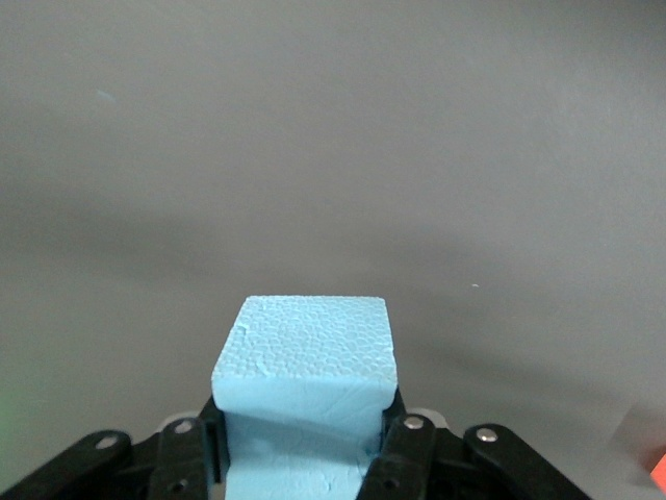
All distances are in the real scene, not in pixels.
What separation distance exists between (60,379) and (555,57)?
0.611 m

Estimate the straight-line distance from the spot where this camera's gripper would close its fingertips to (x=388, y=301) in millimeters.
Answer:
274

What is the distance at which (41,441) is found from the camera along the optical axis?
0.492 meters

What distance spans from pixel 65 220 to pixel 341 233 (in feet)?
0.904

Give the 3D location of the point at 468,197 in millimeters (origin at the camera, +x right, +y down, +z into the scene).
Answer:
(129, -56, 392)

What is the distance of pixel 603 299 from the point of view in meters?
0.431

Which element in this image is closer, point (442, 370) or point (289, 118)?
point (289, 118)

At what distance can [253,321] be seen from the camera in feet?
0.476

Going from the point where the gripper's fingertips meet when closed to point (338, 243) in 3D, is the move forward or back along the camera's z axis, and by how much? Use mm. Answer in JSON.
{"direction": "forward", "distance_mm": 243}

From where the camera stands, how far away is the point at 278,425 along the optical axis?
0.123 m

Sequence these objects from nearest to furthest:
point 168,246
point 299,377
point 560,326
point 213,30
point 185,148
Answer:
1. point 299,377
2. point 213,30
3. point 185,148
4. point 168,246
5. point 560,326

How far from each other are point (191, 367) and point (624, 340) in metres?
0.490

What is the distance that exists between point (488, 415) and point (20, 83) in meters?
0.590

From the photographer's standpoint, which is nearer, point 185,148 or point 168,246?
point 185,148

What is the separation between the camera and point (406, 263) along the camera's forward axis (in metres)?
0.416

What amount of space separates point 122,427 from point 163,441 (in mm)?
459

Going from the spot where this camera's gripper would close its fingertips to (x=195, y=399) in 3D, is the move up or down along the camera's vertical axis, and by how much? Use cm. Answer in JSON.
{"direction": "down", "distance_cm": 10.9}

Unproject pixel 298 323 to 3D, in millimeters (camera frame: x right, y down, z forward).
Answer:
(-14, 25, 144)

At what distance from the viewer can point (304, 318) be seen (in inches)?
5.78

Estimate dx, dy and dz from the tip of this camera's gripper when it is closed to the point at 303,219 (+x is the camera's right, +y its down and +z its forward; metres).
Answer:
(-0.022, -0.097, 0.235)

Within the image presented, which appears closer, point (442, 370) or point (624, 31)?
point (624, 31)

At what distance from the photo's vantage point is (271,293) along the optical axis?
0.427m

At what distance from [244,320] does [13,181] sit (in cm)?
37.7

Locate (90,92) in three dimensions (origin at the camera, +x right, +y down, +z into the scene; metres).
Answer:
(-0.220, -0.145, 0.357)

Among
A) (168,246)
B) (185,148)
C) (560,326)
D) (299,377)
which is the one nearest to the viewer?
(299,377)

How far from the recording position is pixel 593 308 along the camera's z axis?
0.435 meters

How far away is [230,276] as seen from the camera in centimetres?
42.0
